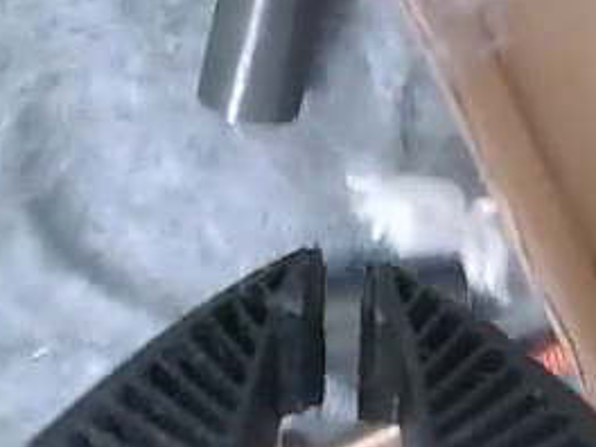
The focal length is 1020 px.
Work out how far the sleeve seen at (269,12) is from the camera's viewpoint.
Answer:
16.4 centimetres
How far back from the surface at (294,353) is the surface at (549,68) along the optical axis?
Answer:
6.0 centimetres
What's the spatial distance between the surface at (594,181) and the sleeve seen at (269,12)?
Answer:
6.6 centimetres
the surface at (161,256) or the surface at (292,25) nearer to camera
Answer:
the surface at (292,25)
